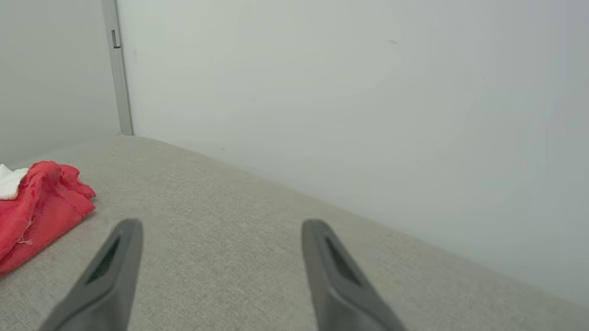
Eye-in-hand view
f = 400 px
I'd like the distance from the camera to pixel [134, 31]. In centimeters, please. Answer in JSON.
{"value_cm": 78.5}
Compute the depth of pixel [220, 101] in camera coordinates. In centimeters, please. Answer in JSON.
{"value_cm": 72.1}
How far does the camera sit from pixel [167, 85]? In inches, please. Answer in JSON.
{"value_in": 30.7}
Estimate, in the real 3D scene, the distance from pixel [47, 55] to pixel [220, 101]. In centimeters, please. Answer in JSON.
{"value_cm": 33.1}
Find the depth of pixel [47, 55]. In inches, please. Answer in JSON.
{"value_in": 26.8}
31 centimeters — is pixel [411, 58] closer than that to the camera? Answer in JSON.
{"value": false}
